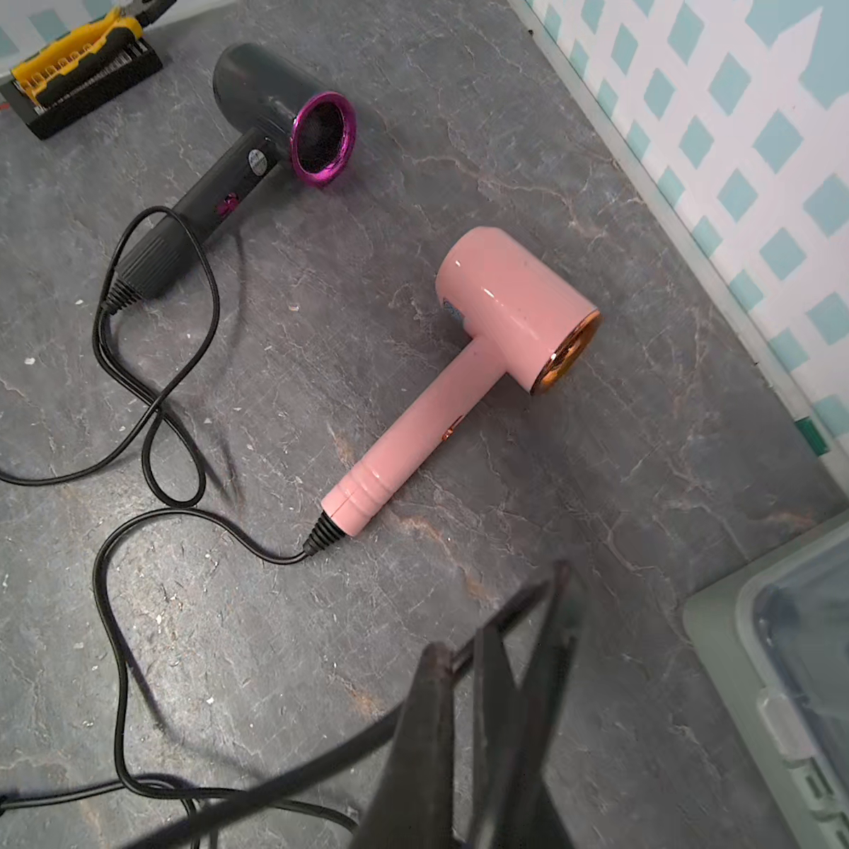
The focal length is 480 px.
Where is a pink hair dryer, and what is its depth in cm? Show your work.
Pixel: (529, 322)
Endpoints: (334, 524), (545, 265)
Apparent span = √((545 − 334)² + (524 − 265)²) = 334 px
Actual span ≈ 22.3 cm
Depth = focal length × actual span ÷ apparent span = 480 × 22.3 ÷ 334 = 32.0 cm
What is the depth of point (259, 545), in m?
0.349
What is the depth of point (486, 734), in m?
0.071
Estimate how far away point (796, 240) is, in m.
0.363
